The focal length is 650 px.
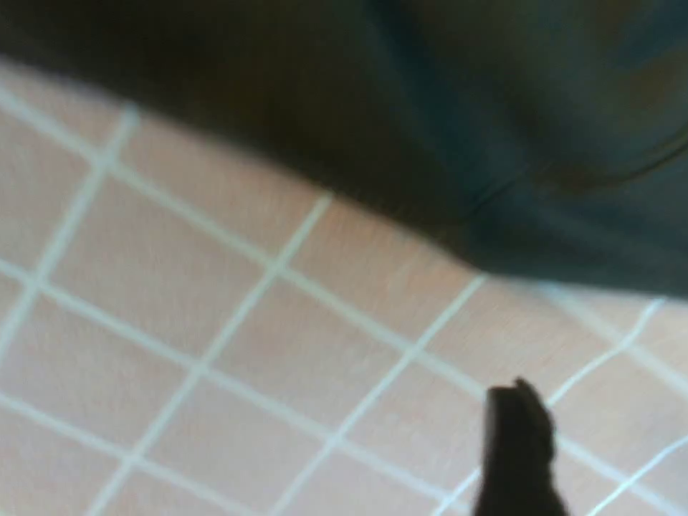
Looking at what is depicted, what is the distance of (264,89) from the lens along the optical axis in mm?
154

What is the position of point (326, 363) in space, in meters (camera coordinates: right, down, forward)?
(-0.005, 0.031, 0.189)

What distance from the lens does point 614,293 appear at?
18.1 cm

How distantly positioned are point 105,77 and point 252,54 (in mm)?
33

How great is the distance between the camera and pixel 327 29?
0.148m

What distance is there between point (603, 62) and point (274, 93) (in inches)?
3.06

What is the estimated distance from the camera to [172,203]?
0.167 m

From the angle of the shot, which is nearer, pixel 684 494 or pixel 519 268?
pixel 519 268

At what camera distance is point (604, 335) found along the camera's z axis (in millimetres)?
187

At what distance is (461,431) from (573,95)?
0.350 ft

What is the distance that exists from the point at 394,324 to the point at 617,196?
0.069 meters

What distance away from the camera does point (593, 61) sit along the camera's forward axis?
149 mm

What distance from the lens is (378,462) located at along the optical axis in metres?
0.205

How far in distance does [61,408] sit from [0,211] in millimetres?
61

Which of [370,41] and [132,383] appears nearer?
[370,41]

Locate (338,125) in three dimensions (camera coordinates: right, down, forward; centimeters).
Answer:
(-0.1, -3.2, 15.8)

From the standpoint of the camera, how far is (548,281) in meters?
0.178

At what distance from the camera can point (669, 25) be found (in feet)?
0.485

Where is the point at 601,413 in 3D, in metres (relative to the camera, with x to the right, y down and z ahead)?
(0.081, 0.049, 0.199)

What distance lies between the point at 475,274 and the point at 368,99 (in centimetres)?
5.6

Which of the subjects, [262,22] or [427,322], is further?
[427,322]
